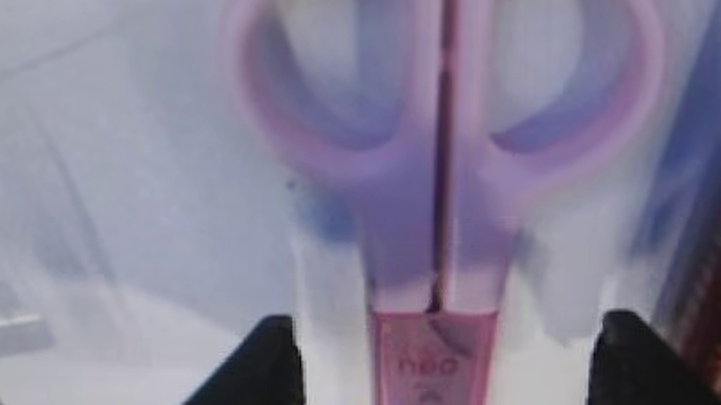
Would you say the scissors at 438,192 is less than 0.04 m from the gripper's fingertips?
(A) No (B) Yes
(B)
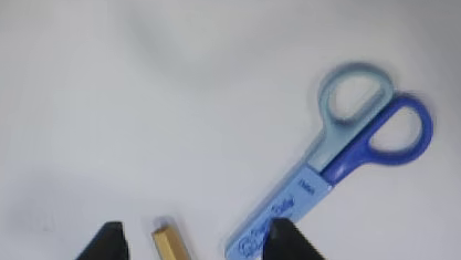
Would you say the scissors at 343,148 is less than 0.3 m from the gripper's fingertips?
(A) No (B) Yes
(B)
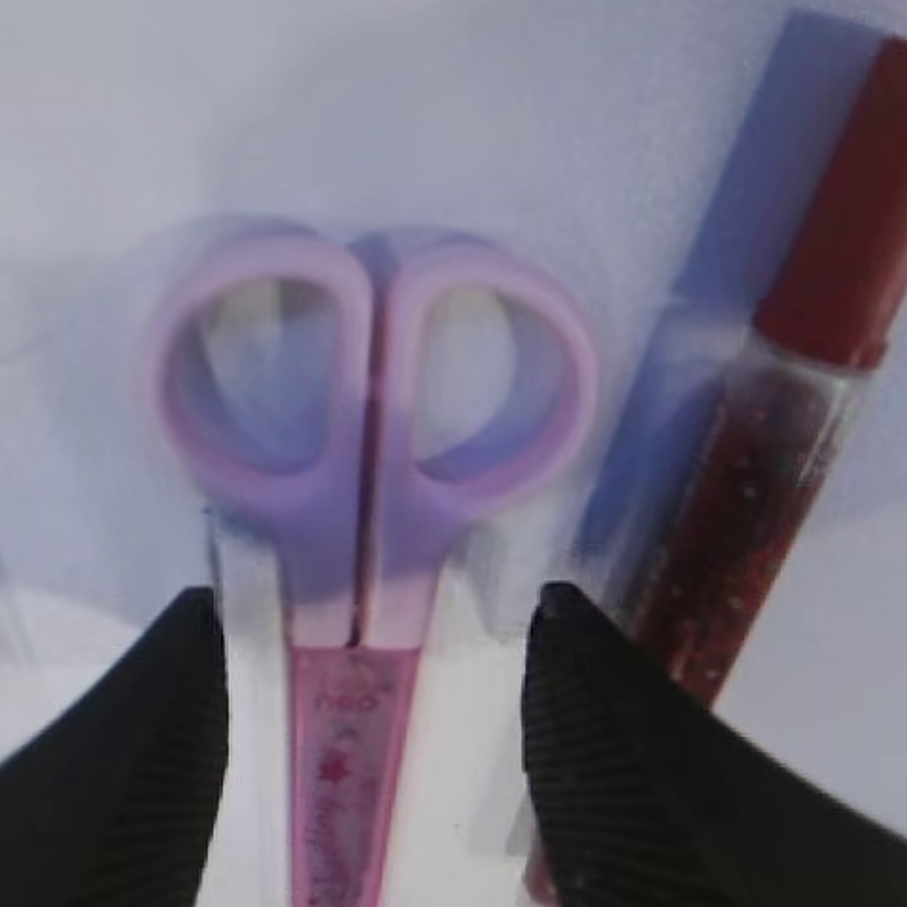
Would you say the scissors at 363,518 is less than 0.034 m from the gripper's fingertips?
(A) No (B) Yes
(B)
